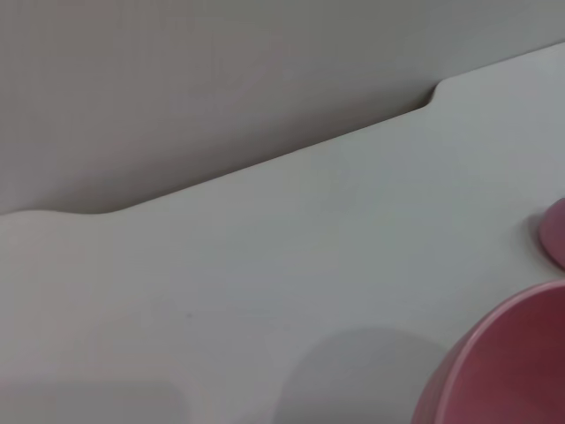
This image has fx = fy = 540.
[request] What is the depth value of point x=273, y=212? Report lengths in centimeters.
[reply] 37 centimeters
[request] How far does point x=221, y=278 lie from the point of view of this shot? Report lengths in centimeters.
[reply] 33 centimeters
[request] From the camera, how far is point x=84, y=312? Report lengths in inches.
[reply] 12 inches
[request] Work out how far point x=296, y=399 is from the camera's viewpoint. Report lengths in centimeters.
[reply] 28 centimeters
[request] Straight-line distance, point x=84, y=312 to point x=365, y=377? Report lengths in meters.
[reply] 0.16 meters
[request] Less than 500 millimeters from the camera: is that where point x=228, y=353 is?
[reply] yes
